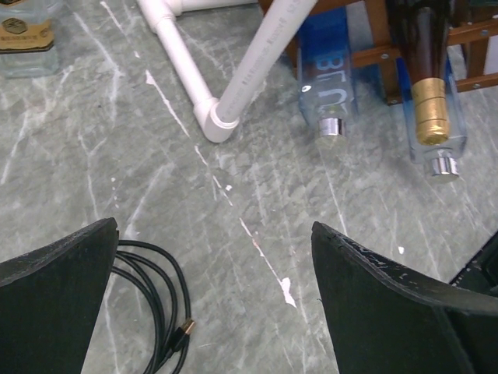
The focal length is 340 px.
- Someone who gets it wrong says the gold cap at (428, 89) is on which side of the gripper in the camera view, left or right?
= left
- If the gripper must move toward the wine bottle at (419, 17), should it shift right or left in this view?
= right
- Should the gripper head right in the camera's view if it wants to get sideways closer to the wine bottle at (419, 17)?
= yes
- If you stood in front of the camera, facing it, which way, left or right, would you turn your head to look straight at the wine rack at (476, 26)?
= left
